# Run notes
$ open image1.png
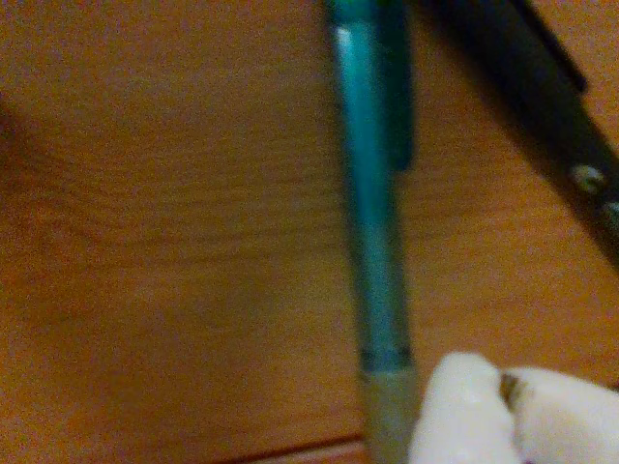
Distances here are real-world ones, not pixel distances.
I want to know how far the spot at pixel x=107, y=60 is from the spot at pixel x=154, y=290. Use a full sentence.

The actual distance between the spot at pixel x=107, y=60 and the spot at pixel x=154, y=290 is close to 7.4 centimetres.

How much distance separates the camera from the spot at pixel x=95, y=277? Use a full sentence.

From where the picture was taken, the spot at pixel x=95, y=277 is about 7.3 centimetres away.

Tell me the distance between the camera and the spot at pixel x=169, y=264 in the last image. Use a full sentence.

Measured from the camera, the spot at pixel x=169, y=264 in the last image is 7.4 centimetres away.

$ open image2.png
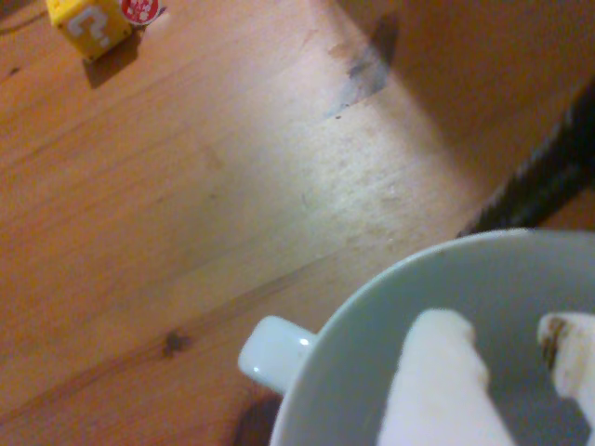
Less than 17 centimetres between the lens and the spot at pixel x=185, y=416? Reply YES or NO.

YES.

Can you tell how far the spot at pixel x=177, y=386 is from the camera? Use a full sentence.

In camera coordinates, the spot at pixel x=177, y=386 has a depth of 12.3 centimetres.

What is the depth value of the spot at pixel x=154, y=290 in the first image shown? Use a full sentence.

The distance from the camera to the spot at pixel x=154, y=290 in the first image shown is 7.4 centimetres.

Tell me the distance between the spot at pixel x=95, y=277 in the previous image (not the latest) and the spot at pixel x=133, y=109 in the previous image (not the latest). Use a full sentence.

The actual distance between the spot at pixel x=95, y=277 in the previous image (not the latest) and the spot at pixel x=133, y=109 in the previous image (not the latest) is close to 5.4 centimetres.

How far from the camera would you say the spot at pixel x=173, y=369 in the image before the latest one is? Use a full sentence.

From where the picture was taken, the spot at pixel x=173, y=369 in the image before the latest one is about 7.4 centimetres away.

